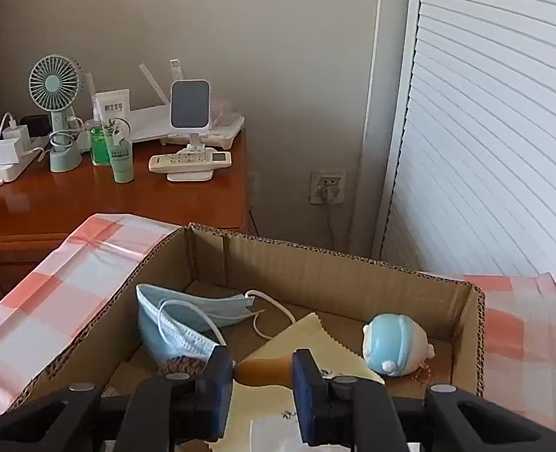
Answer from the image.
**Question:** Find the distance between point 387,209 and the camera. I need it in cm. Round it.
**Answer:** 103 centimeters or so.

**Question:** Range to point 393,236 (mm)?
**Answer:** Close to 1000 millimeters.

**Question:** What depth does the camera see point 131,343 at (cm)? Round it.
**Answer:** About 32 centimeters from the camera.

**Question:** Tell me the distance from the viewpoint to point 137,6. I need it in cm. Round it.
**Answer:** Close to 79 centimeters.

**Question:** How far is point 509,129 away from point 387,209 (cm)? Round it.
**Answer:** Roughly 53 centimeters.

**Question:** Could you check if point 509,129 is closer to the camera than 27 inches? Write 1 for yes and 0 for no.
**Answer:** 1

